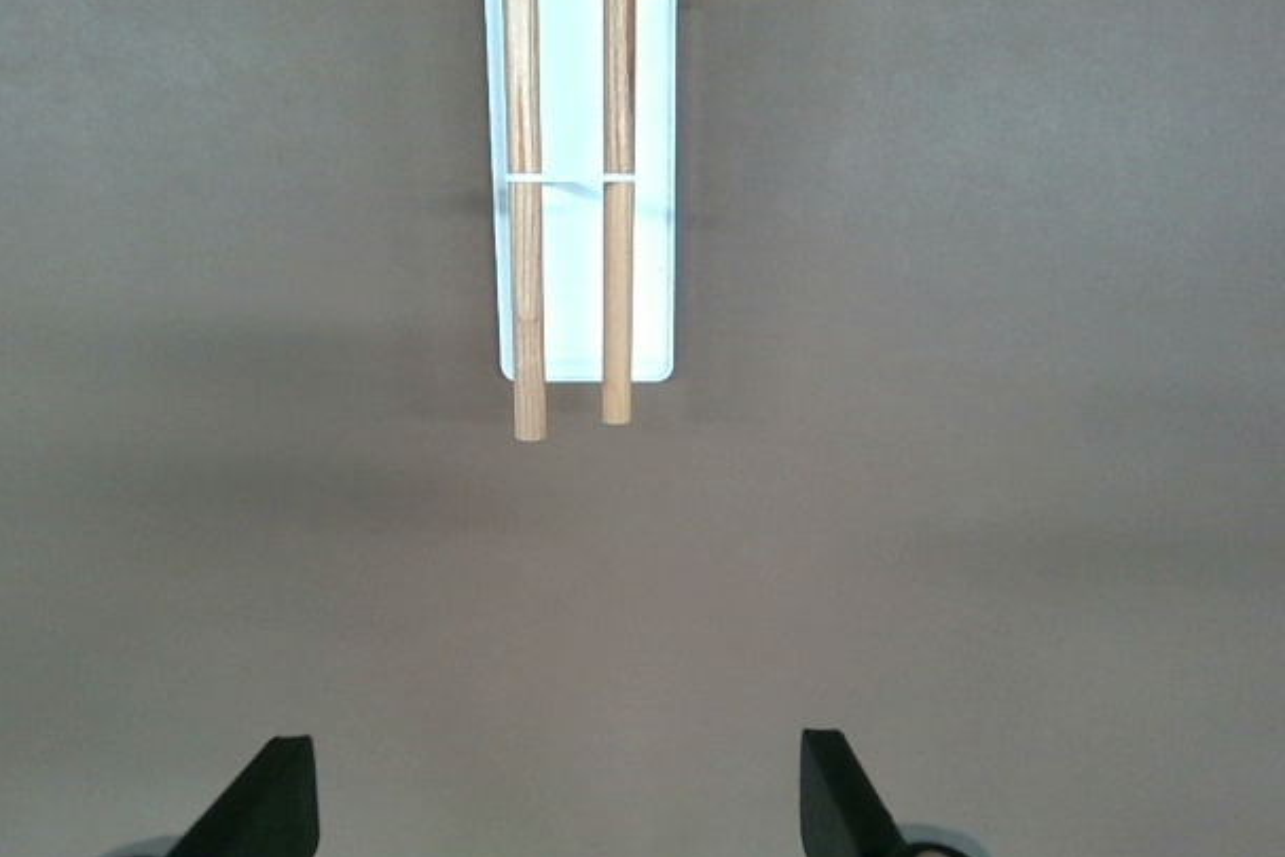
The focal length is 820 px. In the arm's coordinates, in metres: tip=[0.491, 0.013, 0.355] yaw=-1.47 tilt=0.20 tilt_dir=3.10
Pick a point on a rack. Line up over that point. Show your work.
Rack: pixel (566, 176)
Where the gripper would land: (608, 416)
Error right in the picture ≈ -0.023 m
Error up in the picture ≈ 0.118 m
Picture right, in the arm's axes = (cos(yaw), sin(yaw)) = (cos(-1.47), sin(-1.47)) = (0.101, -0.995)
Picture up, in the arm's axes = (-sin(yaw), cos(yaw)) = (0.995, 0.101)
Move = error right × picture right + error up × picture up = -0.023 × (0.101, -0.995) + 0.118 × (0.995, 0.101) = (0.115, 0.035) m
New position = tip + move = (0.491, 0.013) + (0.115, 0.035) = (0.606, 0.048) m
Length of the move = √(0.115² + 0.035²) = 0.120 m
Lined up already (within 0.02 m)? 0.120 ≥ 0.02, so no
